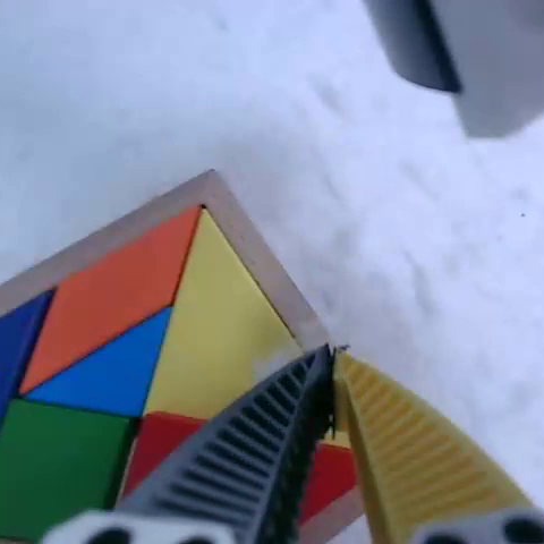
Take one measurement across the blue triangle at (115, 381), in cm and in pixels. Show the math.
Real span ~ 2.3 cm
Edge pixels: (96, 351), (136, 415)
Apparent span = sqrt((136 - 96)**2 + (415 - 351)**2) = 75 px
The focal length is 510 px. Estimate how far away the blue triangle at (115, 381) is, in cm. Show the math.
Distance from the camera = focal length * real span / apparent span = 510 * 2.3 / 75 = 15.6 cm
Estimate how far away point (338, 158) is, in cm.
17.2
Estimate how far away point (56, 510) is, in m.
0.139
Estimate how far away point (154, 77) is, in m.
0.172
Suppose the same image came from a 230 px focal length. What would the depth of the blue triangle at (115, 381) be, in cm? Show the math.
Distance from the camera = focal length * real span / apparent span = 230 * 2.3 / 75 = 7.1 cm
